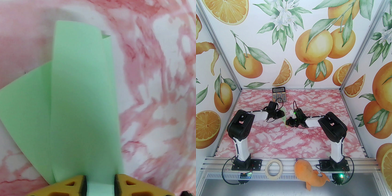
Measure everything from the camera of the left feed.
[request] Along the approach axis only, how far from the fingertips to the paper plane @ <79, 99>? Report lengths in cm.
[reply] 1.3 cm along the approach axis.
